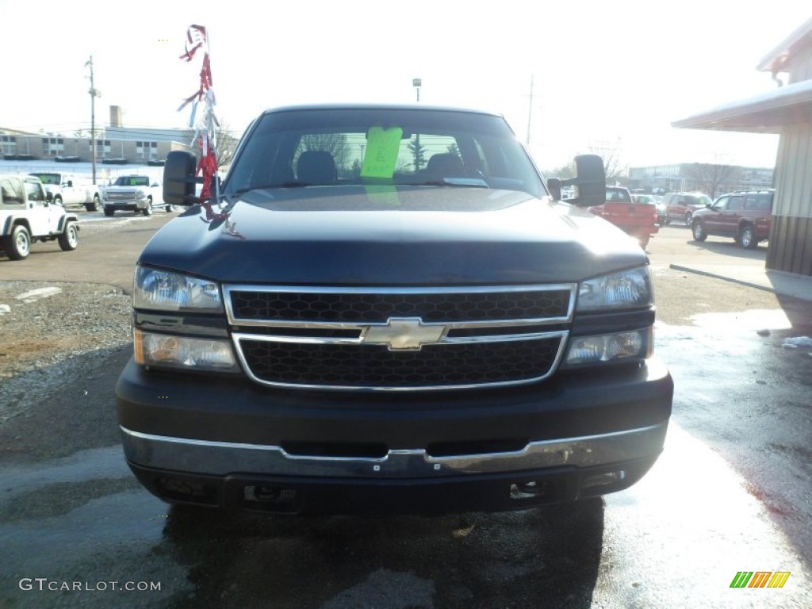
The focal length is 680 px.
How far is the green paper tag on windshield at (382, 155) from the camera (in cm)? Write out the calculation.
Endpoints: (381, 126), (381, 178)
Physical size ≈ 27.8 cm
Apparent size = 178 − 126 = 52 px
Distance from the camera = focal length × physical size ÷ apparent size = 680 × 27.8 ÷ 52 = 363.5 cm
